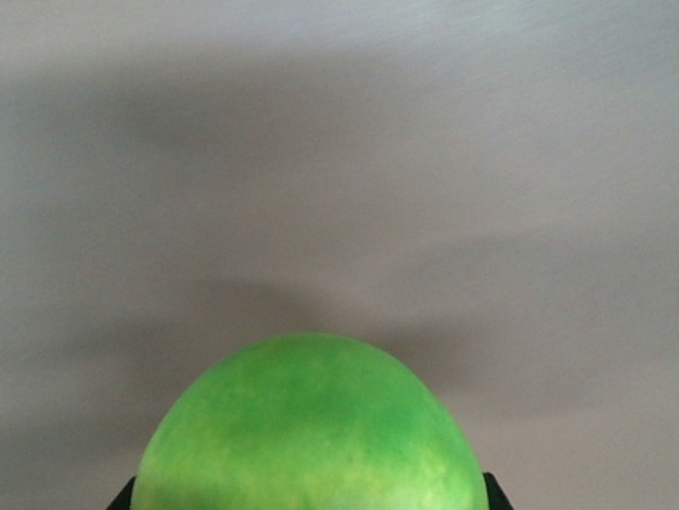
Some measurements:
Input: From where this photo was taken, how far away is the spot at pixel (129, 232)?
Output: 200 mm
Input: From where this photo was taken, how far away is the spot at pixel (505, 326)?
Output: 212 mm
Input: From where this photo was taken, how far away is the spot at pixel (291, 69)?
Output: 181 mm
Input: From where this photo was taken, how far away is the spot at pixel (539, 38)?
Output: 177 mm
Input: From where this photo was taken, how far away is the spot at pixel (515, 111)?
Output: 185 mm
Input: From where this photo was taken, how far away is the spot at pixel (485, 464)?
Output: 235 mm
